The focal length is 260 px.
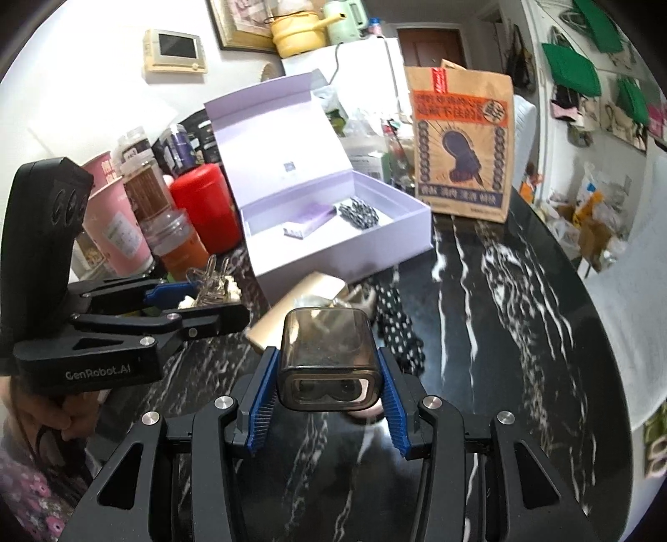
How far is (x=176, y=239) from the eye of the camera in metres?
0.327

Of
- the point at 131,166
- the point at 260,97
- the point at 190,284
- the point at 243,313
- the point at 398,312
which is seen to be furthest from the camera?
the point at 260,97

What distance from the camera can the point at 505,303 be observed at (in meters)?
0.226

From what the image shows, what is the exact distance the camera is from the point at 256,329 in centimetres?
22.6

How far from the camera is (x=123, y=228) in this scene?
0.246 meters

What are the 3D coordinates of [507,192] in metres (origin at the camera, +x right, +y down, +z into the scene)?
(0.265, -0.137, 0.295)

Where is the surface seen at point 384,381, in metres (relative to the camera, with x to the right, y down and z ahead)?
(0.023, 0.040, 0.099)

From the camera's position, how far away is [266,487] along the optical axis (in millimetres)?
148

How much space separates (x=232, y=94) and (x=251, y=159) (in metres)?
0.151

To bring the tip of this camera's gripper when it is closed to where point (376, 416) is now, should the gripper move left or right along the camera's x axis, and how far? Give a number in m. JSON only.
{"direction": "right", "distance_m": 0.036}

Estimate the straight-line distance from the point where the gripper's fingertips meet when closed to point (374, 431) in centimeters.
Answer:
9.3

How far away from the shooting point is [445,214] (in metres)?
0.376

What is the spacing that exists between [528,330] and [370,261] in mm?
194

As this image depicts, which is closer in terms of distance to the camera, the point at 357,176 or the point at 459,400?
the point at 459,400

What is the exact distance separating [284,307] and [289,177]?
28.6 centimetres

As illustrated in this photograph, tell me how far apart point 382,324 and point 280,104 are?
478 mm

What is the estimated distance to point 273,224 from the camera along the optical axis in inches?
17.76

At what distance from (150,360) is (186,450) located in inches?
1.64

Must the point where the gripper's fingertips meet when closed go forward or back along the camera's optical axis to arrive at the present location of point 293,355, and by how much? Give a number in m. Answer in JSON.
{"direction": "back", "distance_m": 0.026}

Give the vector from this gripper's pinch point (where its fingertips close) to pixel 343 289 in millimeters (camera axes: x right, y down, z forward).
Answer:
(13, -32, 117)

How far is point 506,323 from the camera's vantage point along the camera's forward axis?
0.684 feet

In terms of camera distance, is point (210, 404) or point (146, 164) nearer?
point (210, 404)

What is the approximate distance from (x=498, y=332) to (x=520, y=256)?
14.0 centimetres

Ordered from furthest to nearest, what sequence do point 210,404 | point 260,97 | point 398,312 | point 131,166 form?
point 260,97 → point 131,166 → point 398,312 → point 210,404

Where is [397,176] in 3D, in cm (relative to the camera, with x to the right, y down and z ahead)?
(14.5, -22.9, 49.7)

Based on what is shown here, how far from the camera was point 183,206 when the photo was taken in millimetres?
356

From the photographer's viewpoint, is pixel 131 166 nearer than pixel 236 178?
Yes
